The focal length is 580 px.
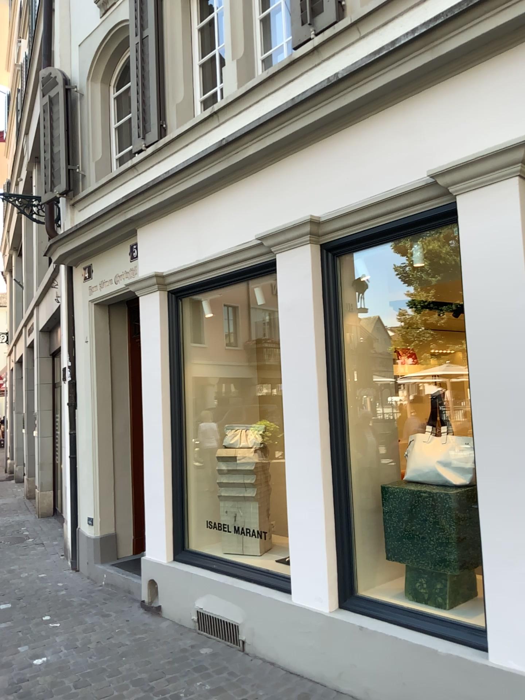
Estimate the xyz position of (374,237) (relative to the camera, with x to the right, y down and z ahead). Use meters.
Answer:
(0.64, -0.63, 3.34)

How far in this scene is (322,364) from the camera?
139 inches

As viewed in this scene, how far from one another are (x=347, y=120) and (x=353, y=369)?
1.49 metres

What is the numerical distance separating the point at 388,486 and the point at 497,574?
0.99 metres

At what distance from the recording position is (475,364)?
275 cm

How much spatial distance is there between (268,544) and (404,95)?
317cm

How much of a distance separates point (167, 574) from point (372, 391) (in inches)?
87.9

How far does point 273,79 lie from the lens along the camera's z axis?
393 cm

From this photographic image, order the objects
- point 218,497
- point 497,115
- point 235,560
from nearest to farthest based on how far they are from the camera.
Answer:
point 497,115 → point 235,560 → point 218,497

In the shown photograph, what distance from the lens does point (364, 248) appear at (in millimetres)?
3484

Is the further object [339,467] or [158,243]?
[158,243]

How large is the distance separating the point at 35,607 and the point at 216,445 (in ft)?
6.62

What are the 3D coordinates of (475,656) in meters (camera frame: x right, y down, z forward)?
(0.98, 1.42, 2.69)

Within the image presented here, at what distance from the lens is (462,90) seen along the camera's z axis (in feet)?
9.28

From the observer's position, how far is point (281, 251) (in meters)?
3.74

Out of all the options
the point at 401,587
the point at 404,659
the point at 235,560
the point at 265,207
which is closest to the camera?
the point at 404,659

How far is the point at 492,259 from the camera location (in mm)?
2678

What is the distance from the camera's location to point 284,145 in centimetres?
372

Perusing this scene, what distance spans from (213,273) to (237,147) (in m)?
0.95

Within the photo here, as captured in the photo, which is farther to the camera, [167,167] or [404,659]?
[167,167]

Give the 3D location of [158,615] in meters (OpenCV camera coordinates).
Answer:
(-0.82, 2.10, 4.57)

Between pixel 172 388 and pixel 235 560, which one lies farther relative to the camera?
pixel 172 388

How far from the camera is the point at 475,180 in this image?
2.74 metres
